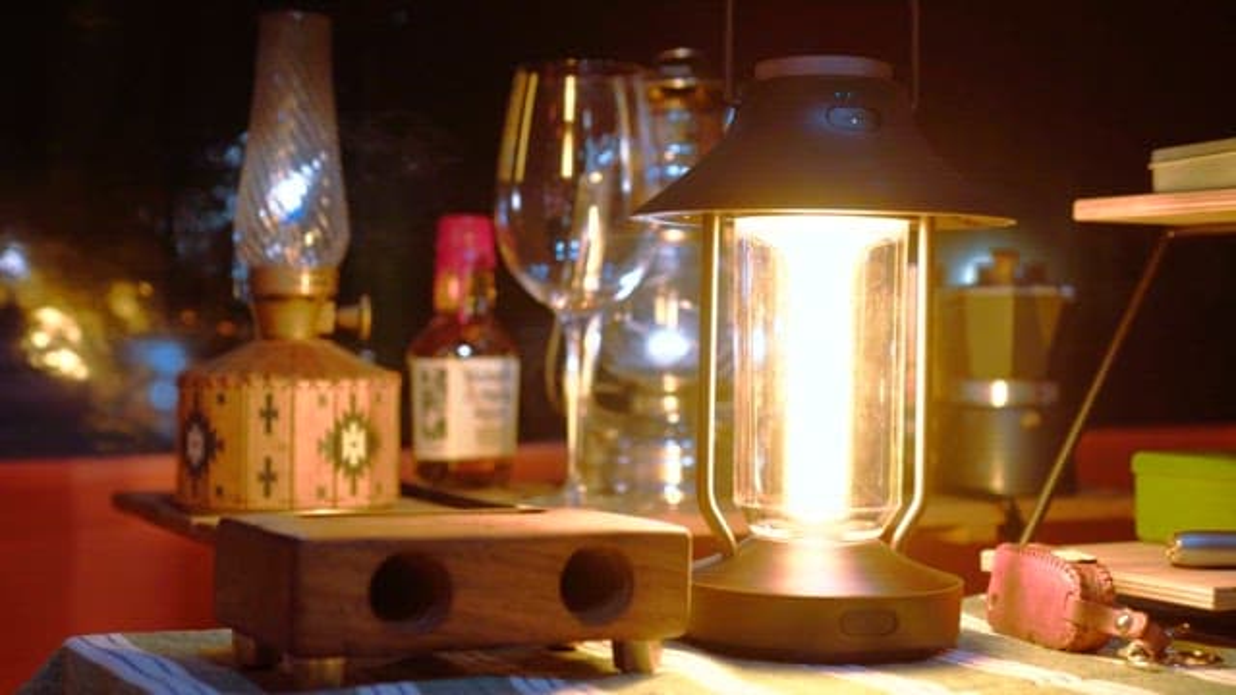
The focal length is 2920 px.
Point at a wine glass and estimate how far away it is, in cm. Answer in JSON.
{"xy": [576, 207], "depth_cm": 150.0}
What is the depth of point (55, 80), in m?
1.57
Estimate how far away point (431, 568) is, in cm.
100.5
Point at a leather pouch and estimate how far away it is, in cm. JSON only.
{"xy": [1063, 601], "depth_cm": 109.4}
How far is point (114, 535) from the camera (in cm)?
157.9
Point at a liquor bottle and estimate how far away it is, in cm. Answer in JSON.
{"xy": [464, 367], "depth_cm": 152.8}
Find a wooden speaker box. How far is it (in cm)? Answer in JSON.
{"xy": [447, 585], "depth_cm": 100.0}
